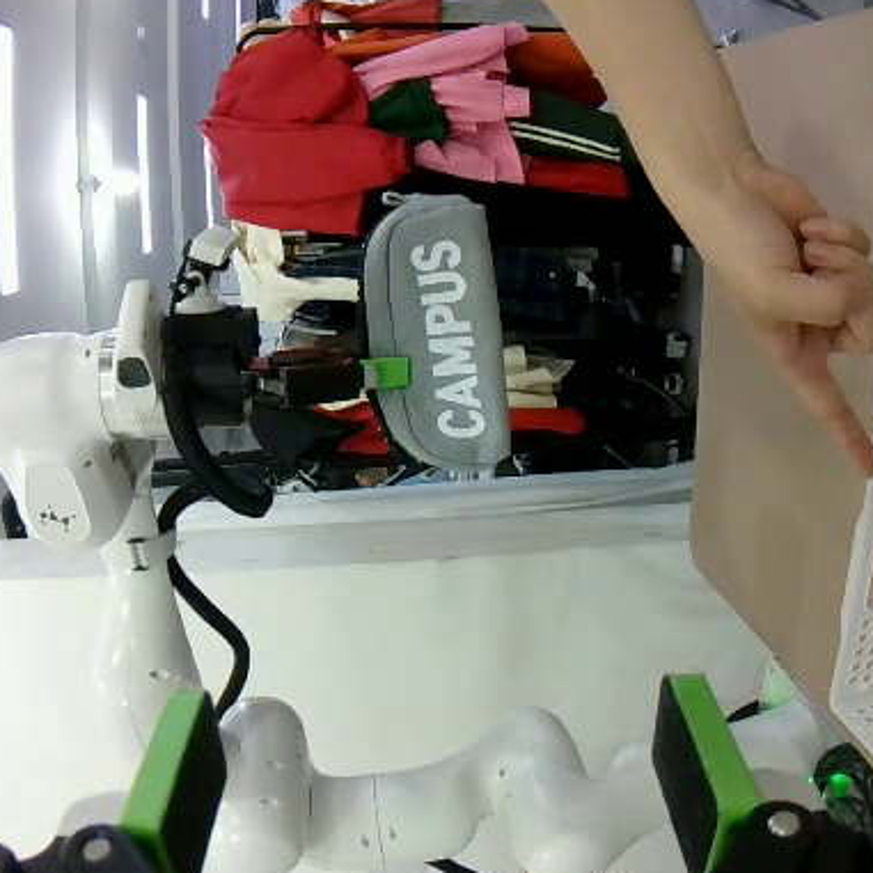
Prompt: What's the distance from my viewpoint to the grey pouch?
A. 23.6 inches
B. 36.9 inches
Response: A. 23.6 inches

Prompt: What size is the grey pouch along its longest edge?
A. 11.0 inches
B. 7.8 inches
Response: B. 7.8 inches

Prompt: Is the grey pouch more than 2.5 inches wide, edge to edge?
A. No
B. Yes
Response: B. Yes

